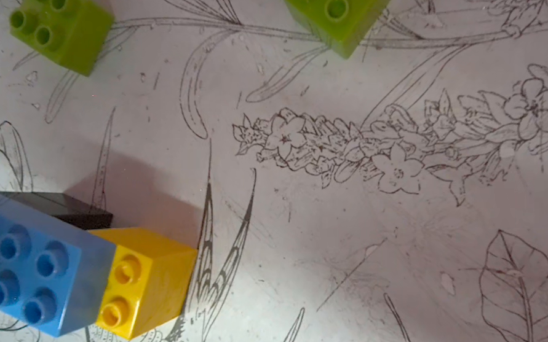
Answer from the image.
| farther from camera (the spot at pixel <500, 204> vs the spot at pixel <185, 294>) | The spot at pixel <185, 294>. |
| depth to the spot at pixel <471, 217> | 16.4 centimetres. |
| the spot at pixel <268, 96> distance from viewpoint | 19.4 centimetres. |
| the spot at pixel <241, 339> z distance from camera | 18.8 centimetres. |
